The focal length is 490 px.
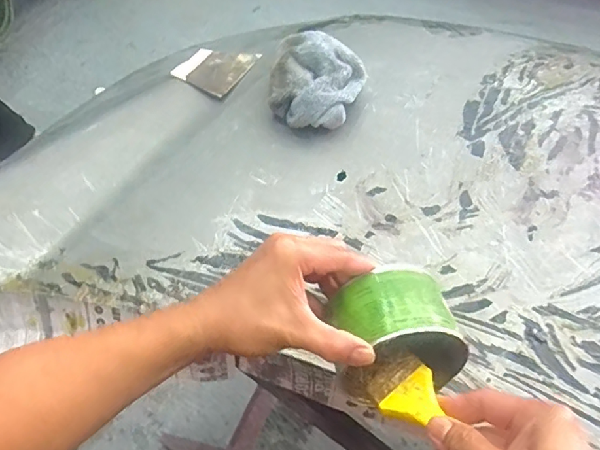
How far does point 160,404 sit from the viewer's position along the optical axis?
1.428m

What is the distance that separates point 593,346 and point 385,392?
248mm

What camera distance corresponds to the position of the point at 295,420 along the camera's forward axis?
1325 mm

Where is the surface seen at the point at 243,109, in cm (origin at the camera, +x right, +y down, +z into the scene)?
(-8.0, -16.5, 70.0)

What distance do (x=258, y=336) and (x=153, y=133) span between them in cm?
42.4

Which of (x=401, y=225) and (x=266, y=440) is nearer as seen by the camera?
(x=401, y=225)

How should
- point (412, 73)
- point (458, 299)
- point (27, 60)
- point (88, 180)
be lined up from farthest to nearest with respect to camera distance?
point (27, 60)
point (412, 73)
point (88, 180)
point (458, 299)

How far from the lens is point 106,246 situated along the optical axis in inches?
22.15

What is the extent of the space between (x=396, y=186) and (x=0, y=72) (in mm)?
2273

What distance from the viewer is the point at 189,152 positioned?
2.130 feet

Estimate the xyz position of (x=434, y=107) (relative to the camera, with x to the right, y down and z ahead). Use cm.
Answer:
(18.8, -16.4, 68.5)

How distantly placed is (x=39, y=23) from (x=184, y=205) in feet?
7.651

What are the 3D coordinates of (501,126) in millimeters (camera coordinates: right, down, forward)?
(270, -132, 658)

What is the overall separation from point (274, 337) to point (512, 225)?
0.346 m

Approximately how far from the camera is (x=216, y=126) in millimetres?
675

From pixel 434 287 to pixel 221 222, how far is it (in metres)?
0.279

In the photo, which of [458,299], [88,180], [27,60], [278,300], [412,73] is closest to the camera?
[278,300]

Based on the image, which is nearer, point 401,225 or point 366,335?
point 366,335

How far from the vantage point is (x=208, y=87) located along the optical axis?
2.403 feet

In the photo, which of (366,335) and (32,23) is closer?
(366,335)

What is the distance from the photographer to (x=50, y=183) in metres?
0.618

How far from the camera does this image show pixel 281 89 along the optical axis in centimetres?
64.8

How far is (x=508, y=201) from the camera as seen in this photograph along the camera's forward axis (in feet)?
1.889
